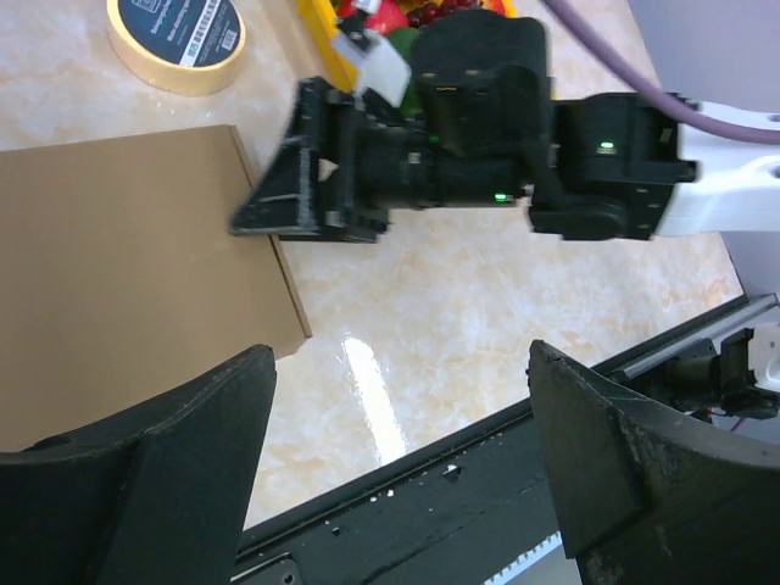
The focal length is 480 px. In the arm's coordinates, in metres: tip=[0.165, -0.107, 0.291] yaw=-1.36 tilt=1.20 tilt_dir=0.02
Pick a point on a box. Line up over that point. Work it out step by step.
Box: pixel (131, 293)
Spot straight below the gripper: (257, 402)
Error right in the picture ≈ -0.098 m
Error up in the picture ≈ 0.066 m
Picture right, in the arm's axes = (cos(yaw), sin(yaw)) = (cos(-1.36), sin(-1.36)) = (0.209, -0.978)
Picture up, in the arm's axes = (-sin(yaw), cos(yaw)) = (0.978, 0.209)
Move = error right * picture right + error up * picture up = -0.098 * (0.209, -0.978) + 0.066 * (0.978, 0.209) = (0.044, 0.110) m
New position = tip + move = (0.165, -0.107) + (0.044, 0.110) = (0.209, 0.003) m
Length of the move = sqrt(0.044^2 + 0.110^2) = 0.118 m
Lined up before moving (within 0.02 m)? 0.118 >= 0.02, so no
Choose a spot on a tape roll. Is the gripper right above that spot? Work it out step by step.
Tape roll: pixel (183, 45)
Spot straight below the gripper: (257, 402)
Error right in the picture ≈ -0.092 m
Error up in the picture ≈ 0.287 m
Picture right, in the arm's axes = (cos(yaw), sin(yaw)) = (cos(-1.36), sin(-1.36)) = (0.209, -0.978)
Picture up, in the arm's axes = (-sin(yaw), cos(yaw)) = (0.978, 0.209)
Move = error right * picture right + error up * picture up = -0.092 * (0.209, -0.978) + 0.287 * (0.978, 0.209) = (0.261, 0.150) m
New position = tip + move = (0.165, -0.107) + (0.261, 0.150) = (0.426, 0.043) m
Length of the move = sqrt(0.261^2 + 0.150^2) = 0.301 m
Lined up (within 0.02 m)? 0.301 >= 0.02, so no
